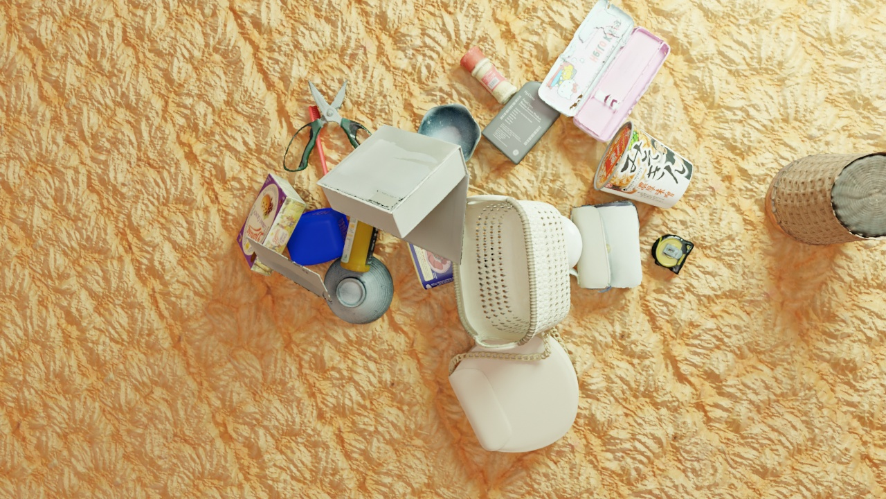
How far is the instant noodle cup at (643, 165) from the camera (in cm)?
105.2
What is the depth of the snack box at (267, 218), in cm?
114.2
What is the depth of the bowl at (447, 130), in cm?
111.9
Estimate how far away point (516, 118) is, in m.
1.075
